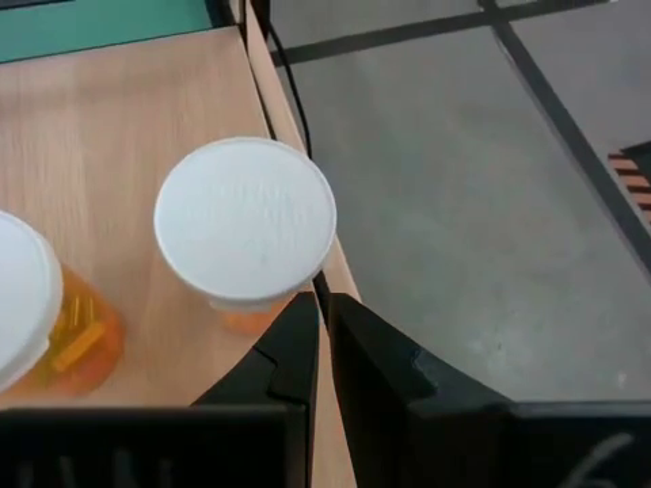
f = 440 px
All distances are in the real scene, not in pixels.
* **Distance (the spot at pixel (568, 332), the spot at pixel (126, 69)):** 133.2 centimetres
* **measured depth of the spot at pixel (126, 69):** 20.2 centimetres
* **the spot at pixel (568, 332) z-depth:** 125.1 centimetres
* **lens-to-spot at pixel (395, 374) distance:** 6.7 centimetres
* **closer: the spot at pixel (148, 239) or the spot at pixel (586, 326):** the spot at pixel (148, 239)
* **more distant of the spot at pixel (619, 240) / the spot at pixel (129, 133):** the spot at pixel (619, 240)
